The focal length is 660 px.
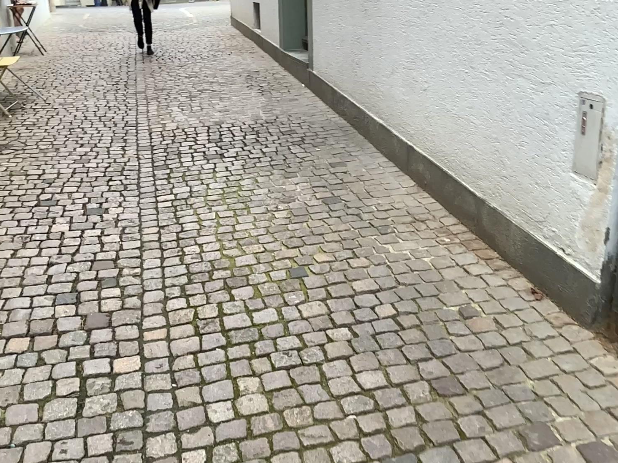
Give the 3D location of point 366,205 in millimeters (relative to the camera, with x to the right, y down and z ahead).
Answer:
(313, -142, 3633)

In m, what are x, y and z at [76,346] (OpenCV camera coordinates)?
(-0.86, 0.42, 2.44)

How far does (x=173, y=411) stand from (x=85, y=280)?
1036 mm

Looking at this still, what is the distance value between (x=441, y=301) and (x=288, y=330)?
62 cm

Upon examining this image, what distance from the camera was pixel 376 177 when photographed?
406 centimetres

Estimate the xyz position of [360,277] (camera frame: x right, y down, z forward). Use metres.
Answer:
(0.22, 0.20, 2.87)

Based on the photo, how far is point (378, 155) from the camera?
4.47 metres

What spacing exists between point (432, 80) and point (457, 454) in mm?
2205

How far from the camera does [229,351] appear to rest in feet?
7.88

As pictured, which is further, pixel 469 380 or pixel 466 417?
pixel 469 380

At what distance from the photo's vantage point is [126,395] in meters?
2.19

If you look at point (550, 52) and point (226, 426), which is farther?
point (550, 52)

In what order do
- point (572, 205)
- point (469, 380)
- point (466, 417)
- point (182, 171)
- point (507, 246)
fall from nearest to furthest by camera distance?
1. point (466, 417)
2. point (469, 380)
3. point (572, 205)
4. point (507, 246)
5. point (182, 171)

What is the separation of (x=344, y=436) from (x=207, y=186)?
2297 mm

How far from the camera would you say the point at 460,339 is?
240 cm

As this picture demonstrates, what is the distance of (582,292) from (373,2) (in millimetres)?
2654

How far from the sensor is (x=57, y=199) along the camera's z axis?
150 inches

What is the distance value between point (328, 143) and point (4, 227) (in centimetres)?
229

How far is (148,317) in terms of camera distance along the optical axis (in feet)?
8.63

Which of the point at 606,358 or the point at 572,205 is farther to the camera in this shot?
the point at 572,205

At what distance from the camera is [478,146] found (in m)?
3.11

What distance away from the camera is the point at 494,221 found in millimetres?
3025

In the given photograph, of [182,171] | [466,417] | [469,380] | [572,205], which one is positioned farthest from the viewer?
[182,171]
